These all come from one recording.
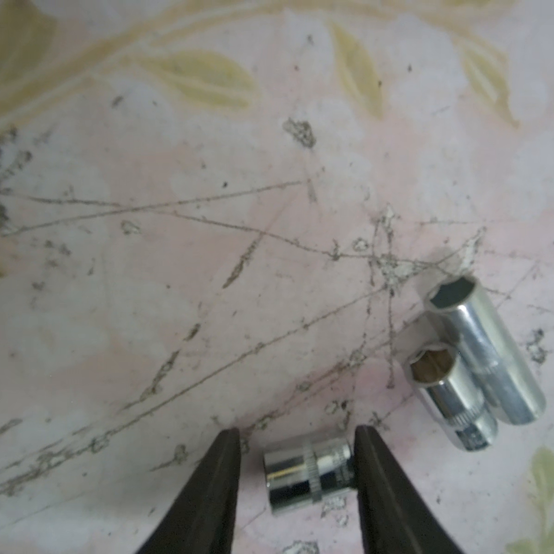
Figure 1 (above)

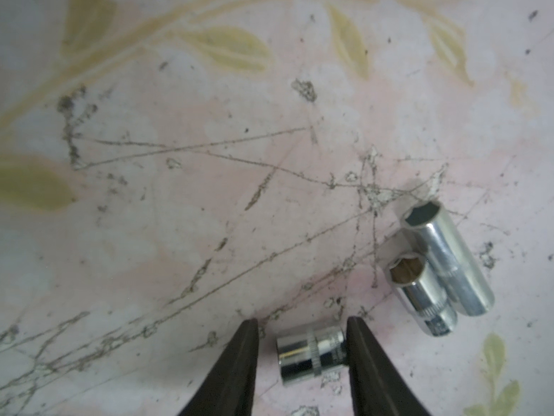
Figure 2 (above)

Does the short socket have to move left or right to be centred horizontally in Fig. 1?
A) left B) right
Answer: A) left
